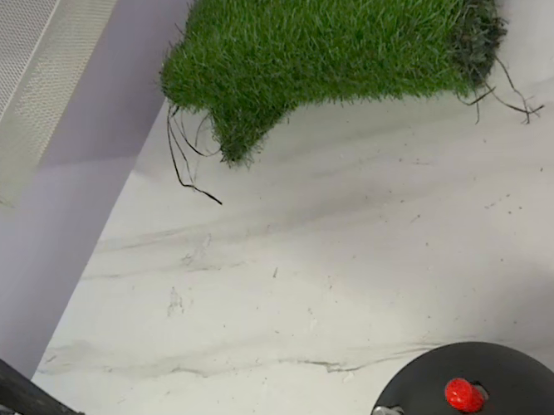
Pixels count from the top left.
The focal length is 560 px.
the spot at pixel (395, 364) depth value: 38.9 cm
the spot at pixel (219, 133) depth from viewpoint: 60.1 cm
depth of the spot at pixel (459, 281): 38.4 cm
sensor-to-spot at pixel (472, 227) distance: 39.5 cm
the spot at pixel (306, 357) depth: 44.0 cm
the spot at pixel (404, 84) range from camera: 44.9 cm
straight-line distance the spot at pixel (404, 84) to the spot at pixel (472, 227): 12.1 cm
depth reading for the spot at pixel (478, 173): 40.8 cm
